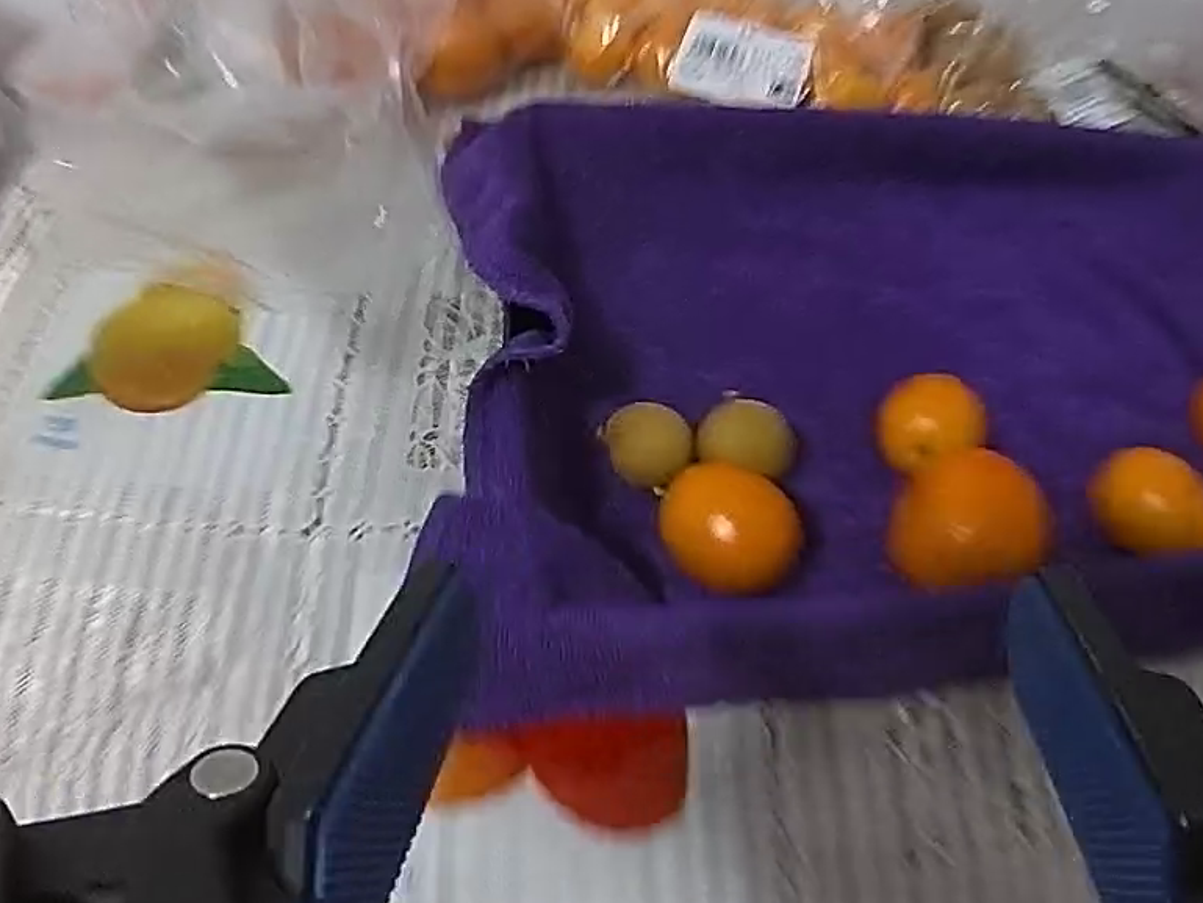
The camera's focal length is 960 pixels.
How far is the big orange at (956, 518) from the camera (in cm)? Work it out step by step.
Physical size ≈ 4.2 cm
Endpoints: (888, 531), (1045, 503)
Apparent size = √((1045 − 888)² + (531 − 503)²) = 159 px
Distance = focal length × physical size ÷ apparent size = 960 × 4.2 ÷ 159 = 25.4 cm
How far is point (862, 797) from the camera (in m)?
0.22
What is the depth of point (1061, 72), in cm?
42.2
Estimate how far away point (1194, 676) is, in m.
0.25
